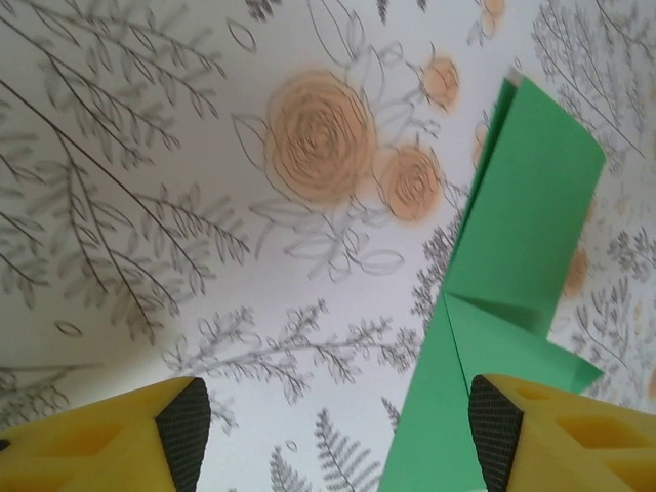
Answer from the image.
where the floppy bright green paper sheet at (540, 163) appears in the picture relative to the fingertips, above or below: Above
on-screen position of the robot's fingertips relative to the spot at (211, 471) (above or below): Above
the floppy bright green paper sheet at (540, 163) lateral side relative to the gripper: Right
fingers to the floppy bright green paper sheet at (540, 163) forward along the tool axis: 4.8 inches
